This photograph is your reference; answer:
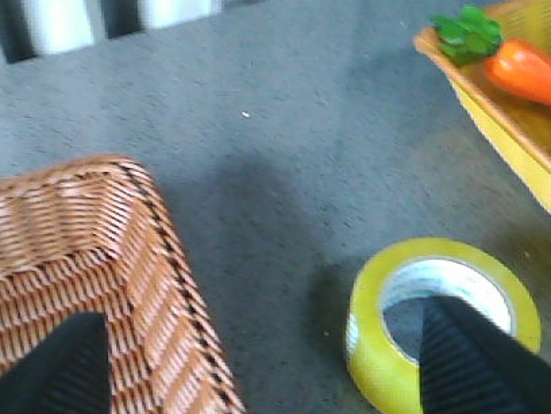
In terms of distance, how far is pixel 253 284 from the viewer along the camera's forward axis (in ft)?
1.535

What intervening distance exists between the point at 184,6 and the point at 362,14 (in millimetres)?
180

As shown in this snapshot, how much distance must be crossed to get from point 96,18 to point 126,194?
0.818 ft

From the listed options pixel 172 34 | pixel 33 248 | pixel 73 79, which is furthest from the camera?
pixel 172 34

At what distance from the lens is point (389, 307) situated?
459 mm

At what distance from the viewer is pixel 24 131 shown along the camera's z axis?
1.826 ft

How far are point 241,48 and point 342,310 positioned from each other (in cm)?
29.4

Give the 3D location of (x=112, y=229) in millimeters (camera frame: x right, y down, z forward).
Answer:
(-113, 15, 461)

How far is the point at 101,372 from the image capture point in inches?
4.30

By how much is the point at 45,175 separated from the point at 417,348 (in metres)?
0.271

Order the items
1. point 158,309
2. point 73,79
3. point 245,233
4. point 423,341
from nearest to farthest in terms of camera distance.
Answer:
point 423,341
point 158,309
point 245,233
point 73,79

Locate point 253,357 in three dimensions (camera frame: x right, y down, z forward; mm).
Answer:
(-14, 97, 434)

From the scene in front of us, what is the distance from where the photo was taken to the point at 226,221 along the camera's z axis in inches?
19.78

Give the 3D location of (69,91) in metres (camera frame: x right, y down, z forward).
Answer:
(-0.183, -0.103, 0.589)

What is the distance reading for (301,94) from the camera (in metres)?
0.593

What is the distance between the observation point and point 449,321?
10.3 cm

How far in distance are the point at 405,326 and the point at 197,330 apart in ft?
0.501

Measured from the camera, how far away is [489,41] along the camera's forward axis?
1.710 feet

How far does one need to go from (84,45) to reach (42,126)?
10.8 cm

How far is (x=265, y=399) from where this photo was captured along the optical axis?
0.418 meters

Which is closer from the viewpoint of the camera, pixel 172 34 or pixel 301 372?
pixel 301 372

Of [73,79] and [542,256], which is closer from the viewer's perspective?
[542,256]
